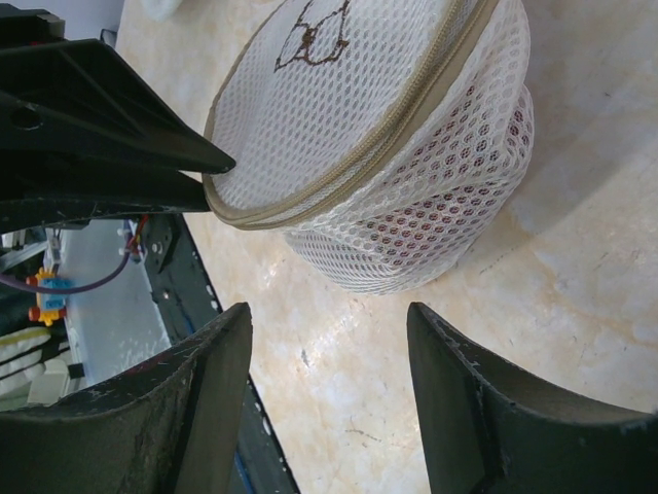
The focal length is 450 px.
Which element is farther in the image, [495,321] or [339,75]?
[495,321]

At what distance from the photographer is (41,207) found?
180mm

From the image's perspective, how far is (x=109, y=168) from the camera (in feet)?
0.656

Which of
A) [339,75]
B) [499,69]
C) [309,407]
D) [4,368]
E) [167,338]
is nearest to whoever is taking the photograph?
[499,69]

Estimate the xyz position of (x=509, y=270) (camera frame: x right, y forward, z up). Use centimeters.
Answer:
(8.3, 20.3, -1.1)

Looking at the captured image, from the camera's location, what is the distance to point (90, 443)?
0.169 ft

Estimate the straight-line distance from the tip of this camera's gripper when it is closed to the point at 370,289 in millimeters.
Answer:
64

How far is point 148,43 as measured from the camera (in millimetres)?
540

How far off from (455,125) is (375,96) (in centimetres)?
2.9

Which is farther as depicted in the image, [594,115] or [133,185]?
[133,185]

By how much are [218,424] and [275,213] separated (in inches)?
3.24

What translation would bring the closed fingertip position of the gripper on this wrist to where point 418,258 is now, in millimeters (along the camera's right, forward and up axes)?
(36, 28, 17)

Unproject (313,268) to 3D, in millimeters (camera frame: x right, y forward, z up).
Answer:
(-11, 314, -15)

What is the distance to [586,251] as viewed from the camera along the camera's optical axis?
0.177m

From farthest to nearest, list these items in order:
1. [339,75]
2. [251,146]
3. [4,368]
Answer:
[4,368], [251,146], [339,75]

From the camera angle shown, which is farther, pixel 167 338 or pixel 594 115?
pixel 167 338

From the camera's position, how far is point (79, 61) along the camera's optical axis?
0.187m

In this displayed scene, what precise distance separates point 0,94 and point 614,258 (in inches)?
8.92

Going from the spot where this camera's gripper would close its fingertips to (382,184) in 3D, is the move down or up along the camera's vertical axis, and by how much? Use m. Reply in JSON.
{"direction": "up", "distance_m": 0.042}

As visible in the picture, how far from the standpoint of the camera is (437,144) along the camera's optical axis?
139 millimetres

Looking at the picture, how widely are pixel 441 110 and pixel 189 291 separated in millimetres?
391

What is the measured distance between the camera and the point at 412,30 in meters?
0.142

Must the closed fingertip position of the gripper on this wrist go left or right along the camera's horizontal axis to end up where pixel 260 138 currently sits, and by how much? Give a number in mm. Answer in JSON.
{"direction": "left", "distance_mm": 30}

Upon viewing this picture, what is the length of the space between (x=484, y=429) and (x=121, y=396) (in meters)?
0.060

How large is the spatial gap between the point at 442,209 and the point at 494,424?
10.3 centimetres

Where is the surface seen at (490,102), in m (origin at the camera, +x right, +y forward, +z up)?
(0.049, 0.132, 0.043)

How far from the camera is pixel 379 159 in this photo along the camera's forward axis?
0.137 metres
